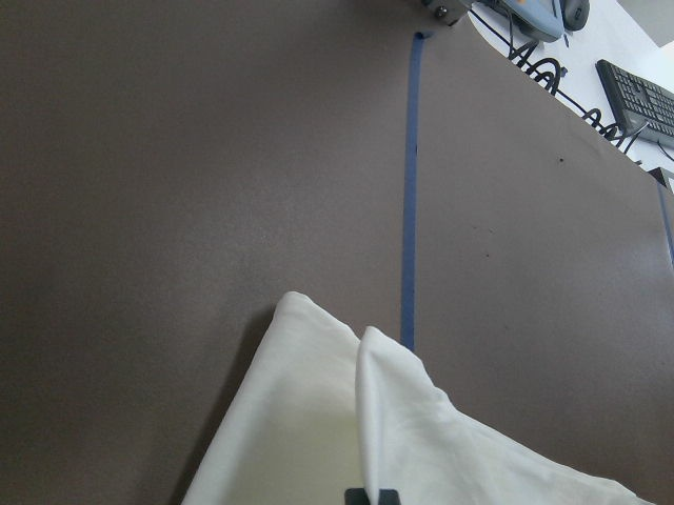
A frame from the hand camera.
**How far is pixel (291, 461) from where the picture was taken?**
8.1 inches

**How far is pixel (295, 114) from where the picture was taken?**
10.8 inches

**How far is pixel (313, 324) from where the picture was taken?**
9.1 inches

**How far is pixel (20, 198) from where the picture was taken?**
7.1 inches

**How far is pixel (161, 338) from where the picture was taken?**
7.6 inches

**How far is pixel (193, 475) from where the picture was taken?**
7.3 inches

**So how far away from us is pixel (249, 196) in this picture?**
9.4 inches

